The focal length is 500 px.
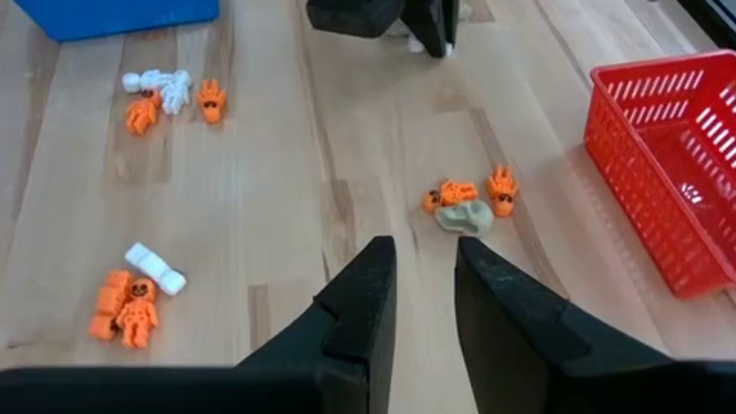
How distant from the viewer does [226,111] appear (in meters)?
0.355

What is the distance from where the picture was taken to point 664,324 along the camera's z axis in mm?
275

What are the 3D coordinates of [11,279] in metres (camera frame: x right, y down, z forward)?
(-0.195, 0.040, 0.283)

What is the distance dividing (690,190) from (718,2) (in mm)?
221

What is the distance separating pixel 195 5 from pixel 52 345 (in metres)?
0.262

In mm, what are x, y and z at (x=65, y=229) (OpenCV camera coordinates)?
(-177, 13, 300)

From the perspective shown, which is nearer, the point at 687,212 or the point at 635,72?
the point at 687,212

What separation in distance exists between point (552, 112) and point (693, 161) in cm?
10.1

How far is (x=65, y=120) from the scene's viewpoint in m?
0.346

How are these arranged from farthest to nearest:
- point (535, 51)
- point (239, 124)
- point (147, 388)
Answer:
point (535, 51), point (239, 124), point (147, 388)

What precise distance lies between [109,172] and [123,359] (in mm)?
124

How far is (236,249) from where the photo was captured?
0.969 feet

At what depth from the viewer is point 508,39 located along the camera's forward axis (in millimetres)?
406

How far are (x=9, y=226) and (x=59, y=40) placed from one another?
0.163 metres

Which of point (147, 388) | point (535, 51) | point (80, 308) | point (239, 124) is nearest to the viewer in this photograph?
point (147, 388)

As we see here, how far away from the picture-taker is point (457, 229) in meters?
0.300

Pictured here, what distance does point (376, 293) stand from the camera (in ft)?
0.258

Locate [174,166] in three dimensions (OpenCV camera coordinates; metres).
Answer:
(-0.125, -0.027, 0.327)

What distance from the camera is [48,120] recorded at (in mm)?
346

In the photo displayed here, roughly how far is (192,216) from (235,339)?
0.083m

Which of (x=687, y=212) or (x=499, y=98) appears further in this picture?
(x=499, y=98)

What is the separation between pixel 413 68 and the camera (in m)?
0.384

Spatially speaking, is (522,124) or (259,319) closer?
(259,319)
